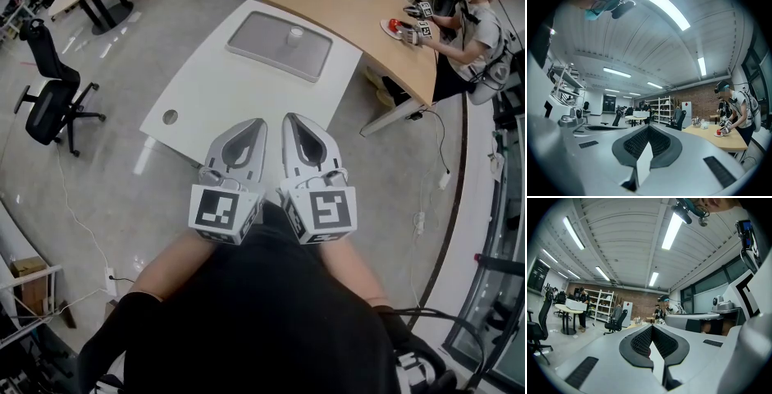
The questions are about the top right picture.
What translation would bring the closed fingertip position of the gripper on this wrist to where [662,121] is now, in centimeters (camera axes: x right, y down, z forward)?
(103.4, 182.9, 405.6)

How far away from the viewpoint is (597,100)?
16.074 feet

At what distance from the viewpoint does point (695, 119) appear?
103.5 cm

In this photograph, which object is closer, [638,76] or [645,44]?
[645,44]

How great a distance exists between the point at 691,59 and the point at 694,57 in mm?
294

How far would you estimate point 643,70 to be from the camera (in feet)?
8.508

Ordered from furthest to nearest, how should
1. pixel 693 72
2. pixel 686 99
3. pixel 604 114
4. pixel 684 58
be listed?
pixel 604 114 → pixel 686 99 → pixel 693 72 → pixel 684 58

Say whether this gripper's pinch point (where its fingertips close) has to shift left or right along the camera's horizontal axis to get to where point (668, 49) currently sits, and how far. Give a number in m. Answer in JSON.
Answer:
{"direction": "right", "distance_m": 0.599}

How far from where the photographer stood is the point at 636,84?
13.948 feet

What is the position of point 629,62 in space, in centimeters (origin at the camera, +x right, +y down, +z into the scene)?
(-77.5, -134.3, 200.9)

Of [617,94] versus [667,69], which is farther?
[617,94]

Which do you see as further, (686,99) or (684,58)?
(686,99)

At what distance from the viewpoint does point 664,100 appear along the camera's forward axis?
14.486 ft

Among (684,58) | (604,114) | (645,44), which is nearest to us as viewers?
(645,44)

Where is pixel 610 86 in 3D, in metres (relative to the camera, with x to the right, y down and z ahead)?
(-3.472, -0.884, 4.621)

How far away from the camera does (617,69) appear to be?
2.425 meters

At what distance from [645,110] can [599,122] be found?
3374 millimetres

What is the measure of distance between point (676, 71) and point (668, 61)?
0.825 m

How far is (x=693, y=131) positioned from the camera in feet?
2.563

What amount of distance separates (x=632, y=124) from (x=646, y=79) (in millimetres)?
2632

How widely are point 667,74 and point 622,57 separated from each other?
2199 millimetres

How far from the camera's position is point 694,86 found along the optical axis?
3.069 m

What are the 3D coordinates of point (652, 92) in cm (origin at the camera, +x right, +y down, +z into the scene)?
(31.4, -36.6, 515.7)

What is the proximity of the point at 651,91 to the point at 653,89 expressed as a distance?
29.5 centimetres

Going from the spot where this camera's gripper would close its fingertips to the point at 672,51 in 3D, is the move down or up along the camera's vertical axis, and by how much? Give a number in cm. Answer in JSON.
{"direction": "up", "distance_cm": 146.6}

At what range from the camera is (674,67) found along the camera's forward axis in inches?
87.54

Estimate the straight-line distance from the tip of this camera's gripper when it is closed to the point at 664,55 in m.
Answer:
2.192
